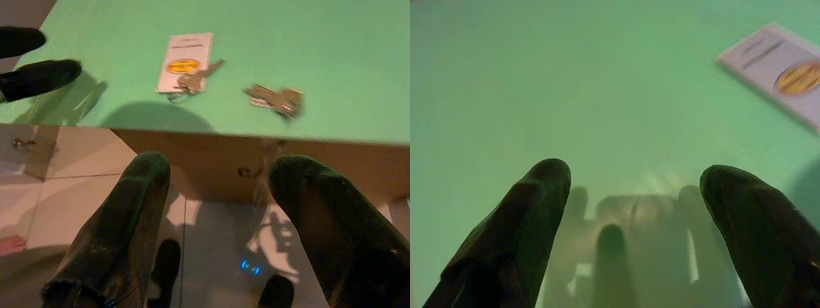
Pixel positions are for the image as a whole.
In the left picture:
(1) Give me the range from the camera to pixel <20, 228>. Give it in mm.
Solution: Its depth is about 843 mm.
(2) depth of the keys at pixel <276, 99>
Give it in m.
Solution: About 0.211 m.
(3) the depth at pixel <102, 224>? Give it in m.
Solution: Looks like 0.061 m.
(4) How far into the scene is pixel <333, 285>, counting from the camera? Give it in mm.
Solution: 69 mm.
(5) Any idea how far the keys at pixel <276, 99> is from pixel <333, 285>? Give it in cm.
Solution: About 16.4 cm, straight-line.
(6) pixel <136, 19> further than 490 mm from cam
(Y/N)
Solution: N
